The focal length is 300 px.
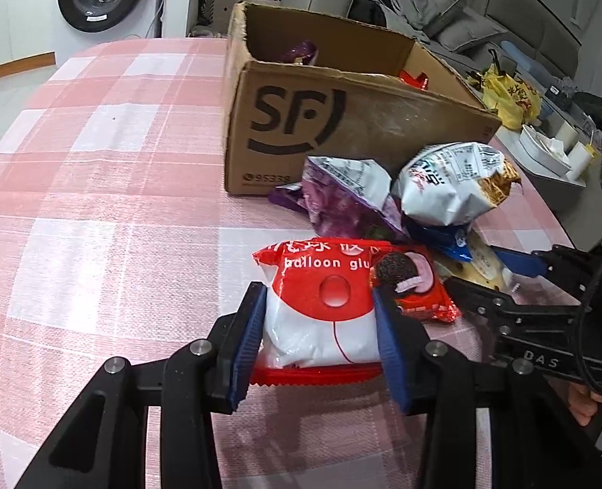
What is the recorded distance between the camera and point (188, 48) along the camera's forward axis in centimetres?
41.8

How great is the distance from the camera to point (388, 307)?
101 mm

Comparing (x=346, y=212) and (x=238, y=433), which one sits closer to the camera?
(x=238, y=433)

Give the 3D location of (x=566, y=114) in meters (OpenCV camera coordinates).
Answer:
(1.494, -0.691, 1.057)

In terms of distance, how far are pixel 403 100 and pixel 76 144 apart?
321mm

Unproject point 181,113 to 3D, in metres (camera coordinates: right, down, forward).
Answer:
(-0.141, -0.148, 0.304)

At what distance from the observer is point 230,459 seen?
0.14 m

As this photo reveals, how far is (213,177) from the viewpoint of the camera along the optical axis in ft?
0.85

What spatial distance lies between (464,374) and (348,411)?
132 mm

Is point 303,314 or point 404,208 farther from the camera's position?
point 404,208

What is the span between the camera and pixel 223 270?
21.0 centimetres

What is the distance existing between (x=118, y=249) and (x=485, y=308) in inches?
10.91

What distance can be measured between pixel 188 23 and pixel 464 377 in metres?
2.00

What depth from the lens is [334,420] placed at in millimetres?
166

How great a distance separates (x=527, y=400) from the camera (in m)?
0.05

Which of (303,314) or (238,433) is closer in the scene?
(303,314)

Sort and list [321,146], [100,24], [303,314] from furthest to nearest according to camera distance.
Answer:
[100,24]
[321,146]
[303,314]

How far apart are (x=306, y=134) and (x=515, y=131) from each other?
1.13m

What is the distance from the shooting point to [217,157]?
275mm

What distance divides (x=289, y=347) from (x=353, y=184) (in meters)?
0.12

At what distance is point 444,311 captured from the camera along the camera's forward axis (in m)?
0.20

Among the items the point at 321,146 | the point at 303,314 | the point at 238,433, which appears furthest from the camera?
the point at 321,146

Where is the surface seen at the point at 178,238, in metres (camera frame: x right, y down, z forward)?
(-0.093, -0.003, 0.215)
